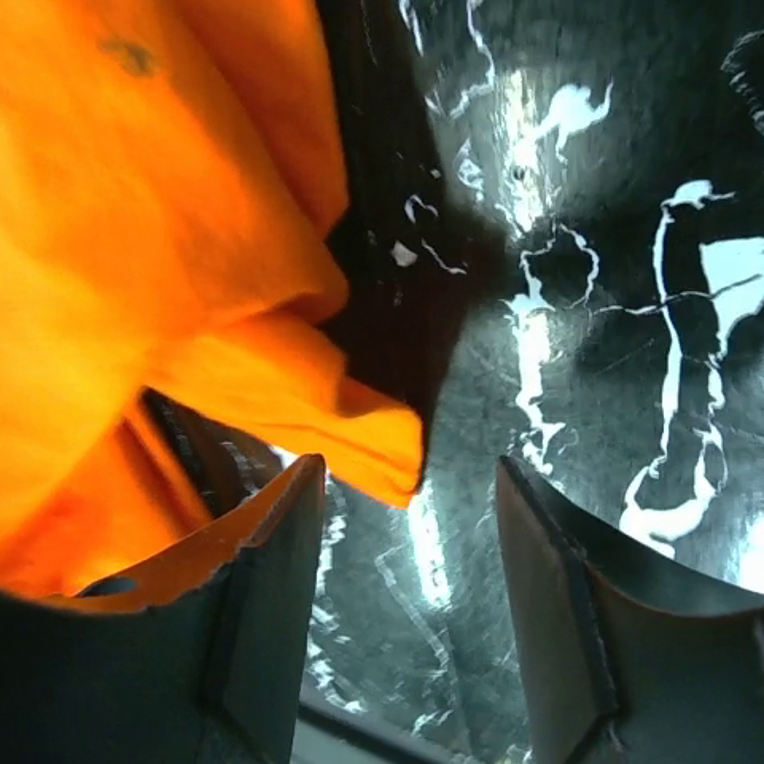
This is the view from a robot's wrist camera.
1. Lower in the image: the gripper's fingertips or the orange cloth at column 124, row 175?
the gripper's fingertips
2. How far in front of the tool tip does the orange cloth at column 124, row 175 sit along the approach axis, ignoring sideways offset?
33 mm
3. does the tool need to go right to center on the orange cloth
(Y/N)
N
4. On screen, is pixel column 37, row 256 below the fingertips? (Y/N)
N
